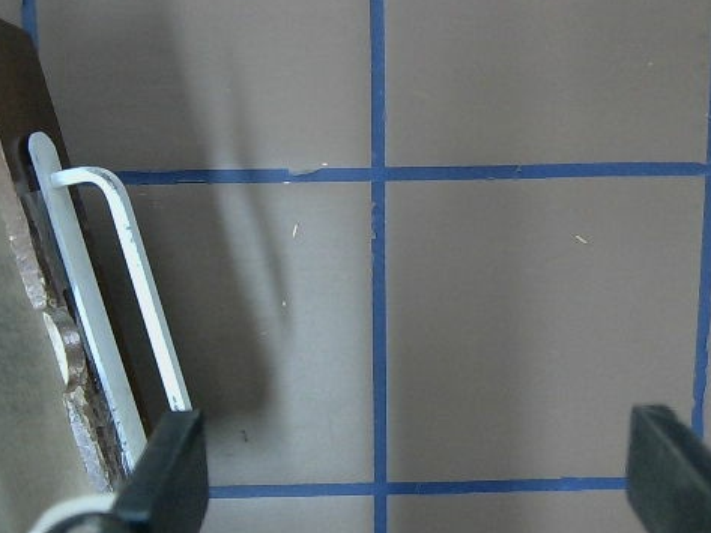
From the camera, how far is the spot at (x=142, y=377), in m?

0.513 m

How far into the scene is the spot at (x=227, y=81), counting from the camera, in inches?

18.9 in

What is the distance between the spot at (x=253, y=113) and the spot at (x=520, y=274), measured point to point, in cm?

22.0 cm

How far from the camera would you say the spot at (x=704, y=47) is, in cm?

47.7 cm

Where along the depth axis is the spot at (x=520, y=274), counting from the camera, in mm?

503 mm

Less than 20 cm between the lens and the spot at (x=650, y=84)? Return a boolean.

false

